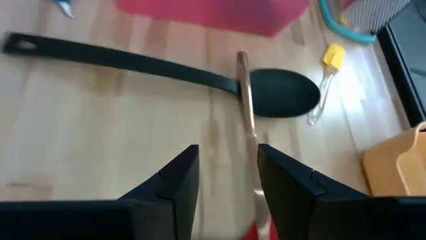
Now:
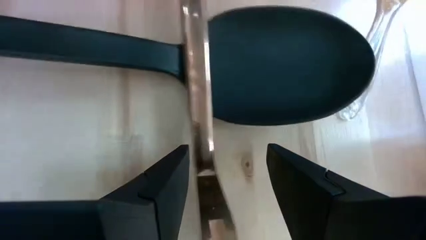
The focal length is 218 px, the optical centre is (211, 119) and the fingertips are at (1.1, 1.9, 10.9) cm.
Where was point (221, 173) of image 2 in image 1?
[256, 140]
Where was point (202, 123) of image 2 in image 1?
[248, 113]
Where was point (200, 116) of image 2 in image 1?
[247, 110]
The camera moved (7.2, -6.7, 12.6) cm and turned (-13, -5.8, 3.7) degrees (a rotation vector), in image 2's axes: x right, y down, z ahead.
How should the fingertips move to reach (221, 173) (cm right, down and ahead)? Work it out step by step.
Match in image 1: (256, 140)
Lens distortion: small
Without the rotation = (256, 140) rotated by (13, 5.8, -3.7) degrees = (280, 86)
Parallax in y = 86 - 173 = -87 px
Pixels from centre = 86 - 119 = -33 px
Depth = (focal length * move down - pixels from centre * move ahead) / parallax = (218 * (-6.7) - (-33) * 12.6) / (-87) = (-1460.6 - (-415.8)) / (-87) = -1044.8 / (-87) = 12.0 cm
Right of the camera = (x - centre x) * depth / focal length = (221 - 211) * 12.0 / 218 = 0.6 cm
Down from the camera = (y - centre y) * depth / focal length = (173 - 119) * 12.0 / 218 = 3.0 cm
Offset = (right, down, depth) - fingertips = (0.6, 3.0, 12.0) - (1.1, 1.9, 10.9) = (-0.5, 1.1, 1.1) cm
Between the fingers? maybe
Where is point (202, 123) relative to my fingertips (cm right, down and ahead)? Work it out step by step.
Match in image 1: (248, 113)
Lens distortion: small
Without the rotation = (248, 113) rotated by (13, 5.8, -3.7) degrees = (271, 58)
Parallax in x = 271 - 202 = 69 px
Pixels from centre = 271 - 211 = 60 px
Depth = (focal length * move right - pixels from centre * move ahead) / parallax = (218 * 7.2 - 60 * 12.6) / 69 = (1569.6 - 756) / 69 = 813.6 / 69 = 11.8 cm
Right of the camera = (x - centre x) * depth / focal length = (202 - 211) * 11.8 / 218 = -0.5 cm
Down from the camera = (y - centre y) * depth / focal length = (123 - 119) * 11.8 / 218 = 0.2 cm
Offset = (right, down, depth) - fingertips = (-0.5, 0.2, 11.8) - (1.1, 1.9, 10.9) = (-1.6, -1.7, 0.9) cm
Between the fingers? maybe
